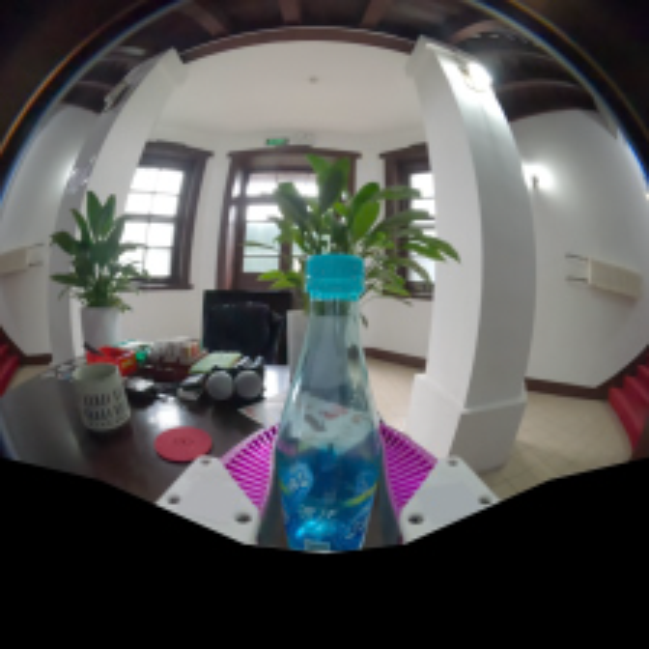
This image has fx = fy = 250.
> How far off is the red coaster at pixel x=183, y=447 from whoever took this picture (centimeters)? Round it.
~27 centimeters
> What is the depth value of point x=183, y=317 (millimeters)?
~3266 millimeters
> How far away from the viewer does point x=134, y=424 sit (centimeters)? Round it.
~29 centimeters
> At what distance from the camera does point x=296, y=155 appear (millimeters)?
~3007 millimeters
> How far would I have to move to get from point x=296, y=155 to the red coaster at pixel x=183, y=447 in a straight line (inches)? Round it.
~148 inches
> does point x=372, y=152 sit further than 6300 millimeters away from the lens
no
